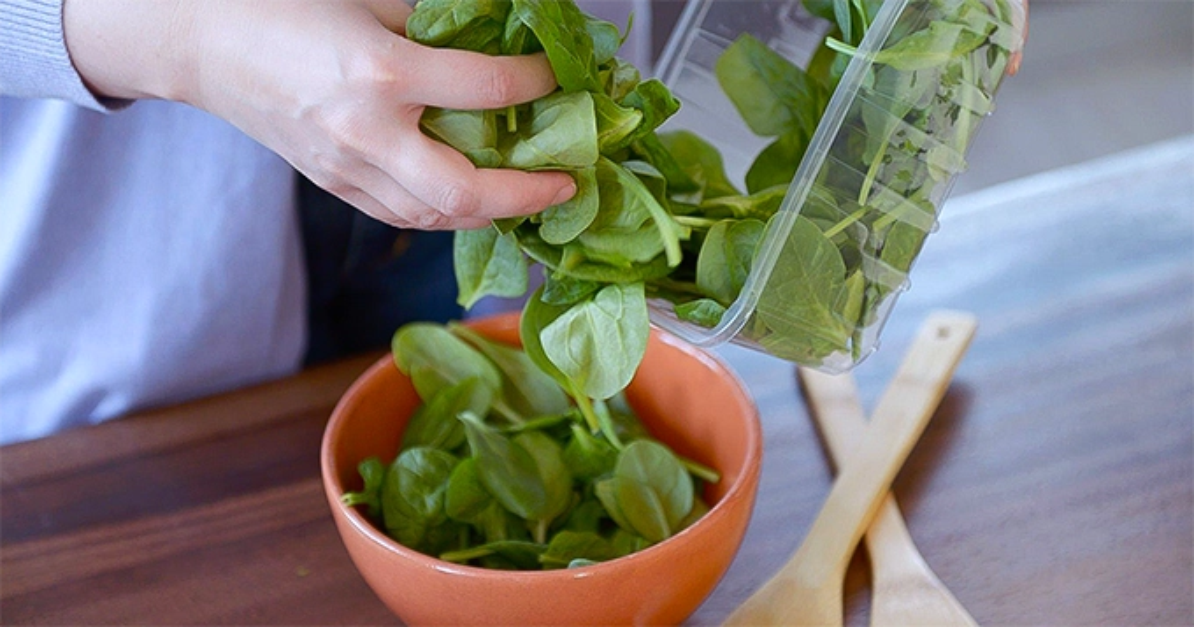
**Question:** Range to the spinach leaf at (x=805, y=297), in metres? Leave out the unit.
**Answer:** 0.658

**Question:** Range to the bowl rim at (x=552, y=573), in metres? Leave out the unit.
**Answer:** 0.656

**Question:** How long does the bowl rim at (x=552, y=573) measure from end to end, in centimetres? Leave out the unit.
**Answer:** 15.9

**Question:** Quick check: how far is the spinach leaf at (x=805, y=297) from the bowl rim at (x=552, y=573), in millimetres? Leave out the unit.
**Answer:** 129

